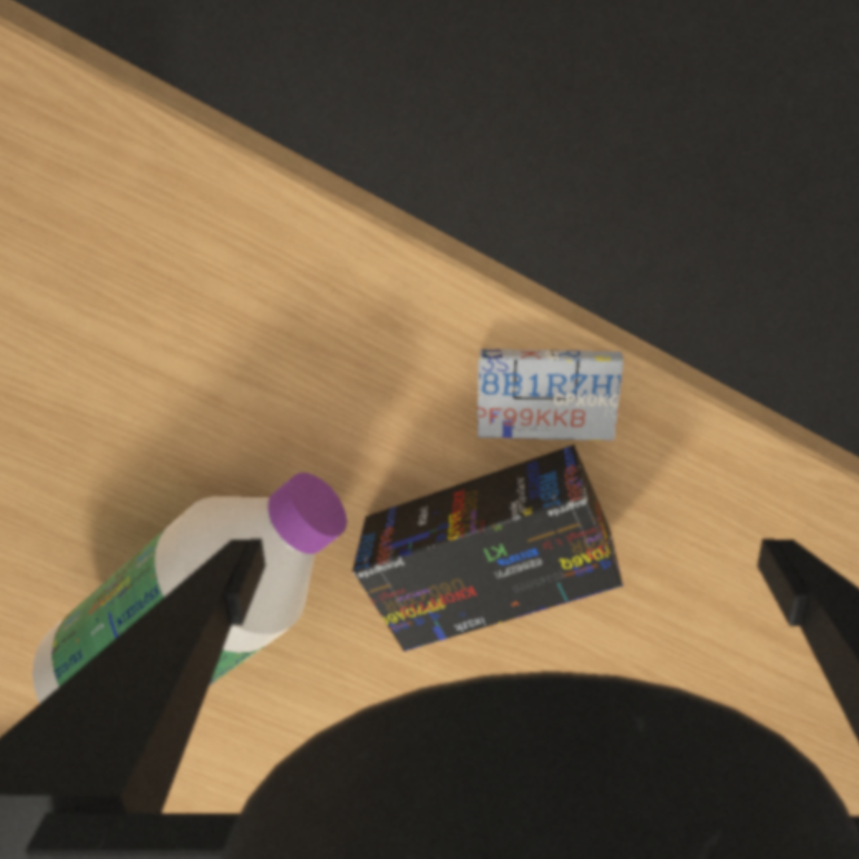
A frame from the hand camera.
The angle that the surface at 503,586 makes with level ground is 0 degrees.
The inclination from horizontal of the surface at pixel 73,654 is 47 degrees.
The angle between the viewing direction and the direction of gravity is 30 degrees.
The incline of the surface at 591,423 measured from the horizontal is 0 degrees.
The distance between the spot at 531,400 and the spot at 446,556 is 2.8 inches.
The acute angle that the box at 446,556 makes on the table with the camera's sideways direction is 25 degrees.
